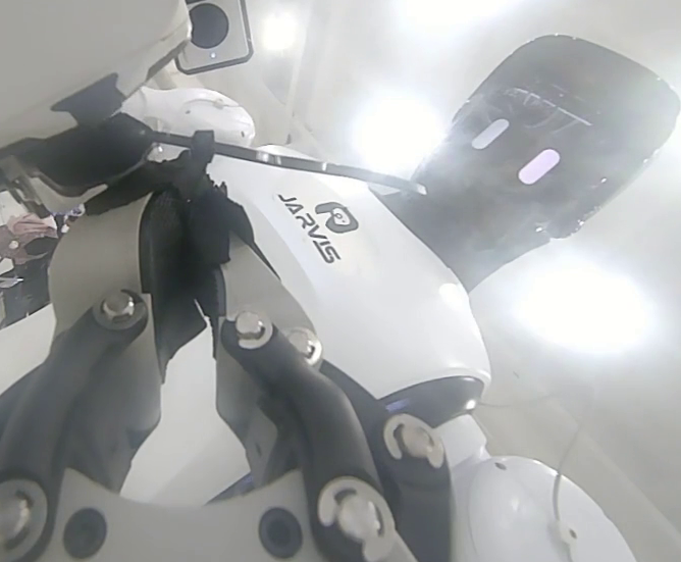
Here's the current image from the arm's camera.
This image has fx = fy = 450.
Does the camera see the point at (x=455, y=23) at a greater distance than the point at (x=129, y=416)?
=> Yes
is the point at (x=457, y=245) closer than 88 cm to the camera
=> Yes
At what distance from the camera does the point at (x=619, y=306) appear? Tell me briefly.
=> It's about 401 cm away.
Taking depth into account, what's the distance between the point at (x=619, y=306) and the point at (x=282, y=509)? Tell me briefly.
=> About 434 cm.
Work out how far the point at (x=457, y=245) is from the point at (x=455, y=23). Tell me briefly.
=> Somewhere around 389 cm.
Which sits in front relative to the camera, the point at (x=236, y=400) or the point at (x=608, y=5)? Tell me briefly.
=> The point at (x=236, y=400) is closer.
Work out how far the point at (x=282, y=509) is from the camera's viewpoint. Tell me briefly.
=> The point at (x=282, y=509) sits about 7 cm away.
